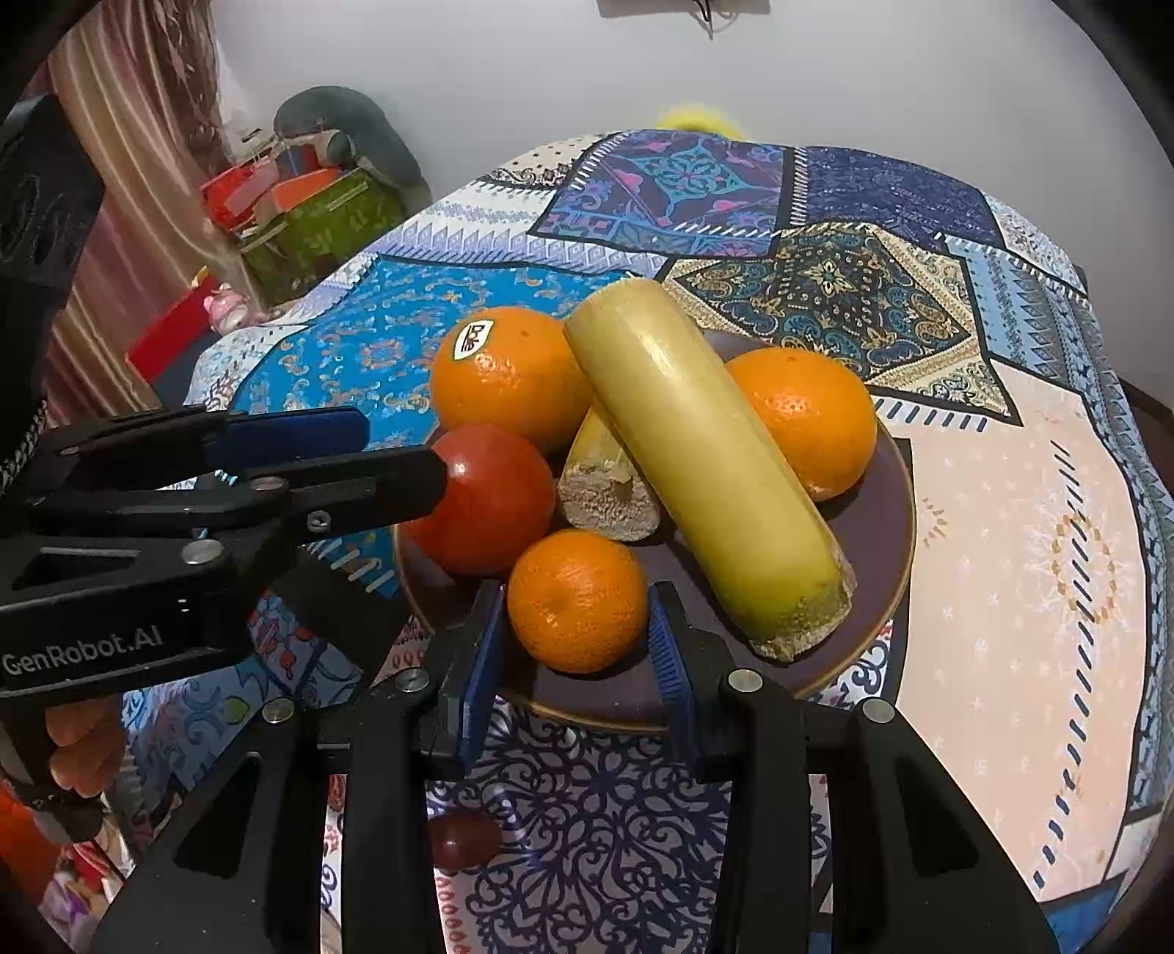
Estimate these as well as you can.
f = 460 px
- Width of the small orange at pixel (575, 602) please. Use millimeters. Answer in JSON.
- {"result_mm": 36}
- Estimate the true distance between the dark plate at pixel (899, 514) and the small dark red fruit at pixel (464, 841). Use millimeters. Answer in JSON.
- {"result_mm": 171}
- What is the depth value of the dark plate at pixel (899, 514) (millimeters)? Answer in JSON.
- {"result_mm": 124}
